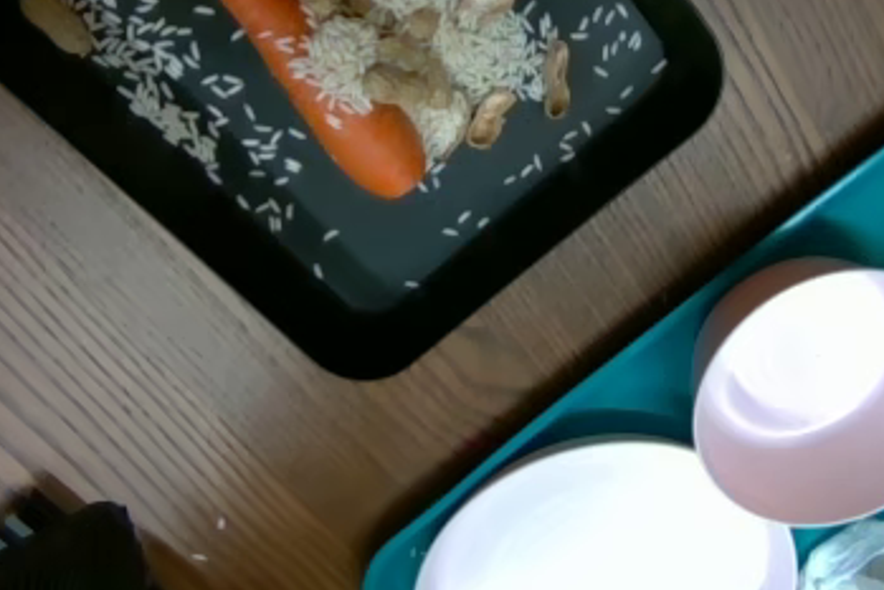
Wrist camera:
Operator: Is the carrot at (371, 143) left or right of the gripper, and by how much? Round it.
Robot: left 0.06 meters
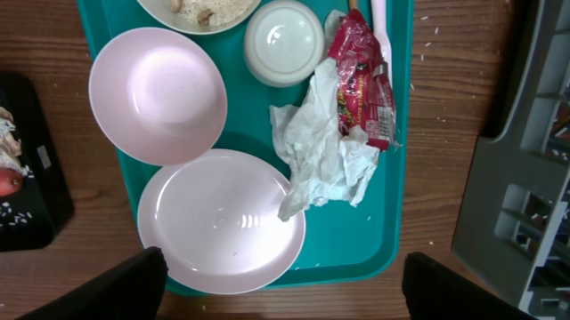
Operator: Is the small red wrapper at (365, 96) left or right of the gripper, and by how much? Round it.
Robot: right 0.08 meters
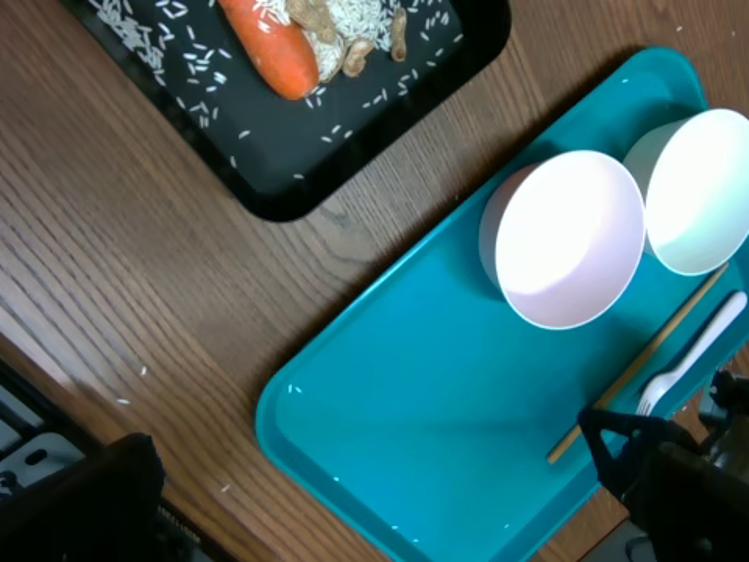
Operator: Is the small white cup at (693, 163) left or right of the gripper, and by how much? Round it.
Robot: right 0.23 meters
